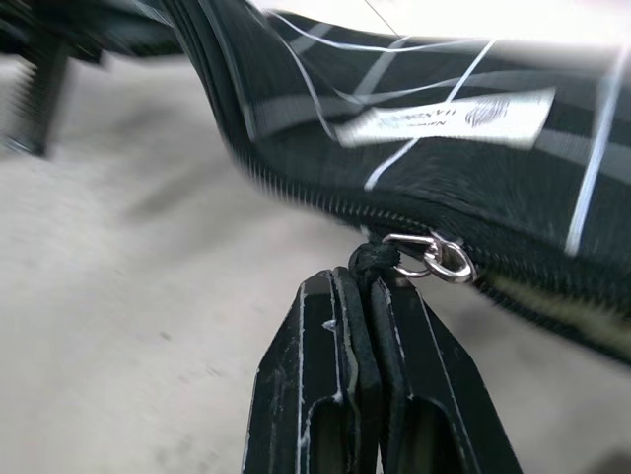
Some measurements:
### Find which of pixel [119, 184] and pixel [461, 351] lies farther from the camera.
I think pixel [119, 184].

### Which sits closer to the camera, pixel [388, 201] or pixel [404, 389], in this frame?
Pixel [404, 389], by the look of it.

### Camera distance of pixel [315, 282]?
Looks like 8.1 cm.

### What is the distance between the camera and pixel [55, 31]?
Looks like 14.4 cm.

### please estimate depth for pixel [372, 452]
I'd say 6.3 cm.

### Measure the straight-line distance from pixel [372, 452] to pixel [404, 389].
Approximately 1.3 cm.

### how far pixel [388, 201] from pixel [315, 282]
My estimate is 2.4 cm.

